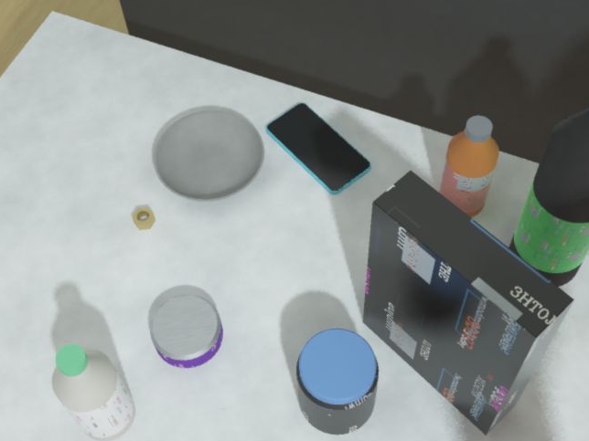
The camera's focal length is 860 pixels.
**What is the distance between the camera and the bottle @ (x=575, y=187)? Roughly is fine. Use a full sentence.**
From where the picture was taken, the bottle @ (x=575, y=187) is about 884 mm away.

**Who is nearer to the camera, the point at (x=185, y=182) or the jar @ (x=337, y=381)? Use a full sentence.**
The nearer to the camera, of the point at (x=185, y=182) and the jar @ (x=337, y=381), is the jar @ (x=337, y=381).

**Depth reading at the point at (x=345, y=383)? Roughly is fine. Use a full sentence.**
Looking through the camera, the point at (x=345, y=383) is about 896 mm away.

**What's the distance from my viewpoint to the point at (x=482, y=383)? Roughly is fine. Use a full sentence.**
The photo places the point at (x=482, y=383) at a depth of 889 mm.

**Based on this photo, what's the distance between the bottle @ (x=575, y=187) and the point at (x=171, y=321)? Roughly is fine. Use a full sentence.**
The actual distance between the bottle @ (x=575, y=187) and the point at (x=171, y=321) is close to 479 mm.

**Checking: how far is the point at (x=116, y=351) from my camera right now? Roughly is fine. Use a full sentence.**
Relative to the camera, the point at (x=116, y=351) sits at a depth of 1042 mm.

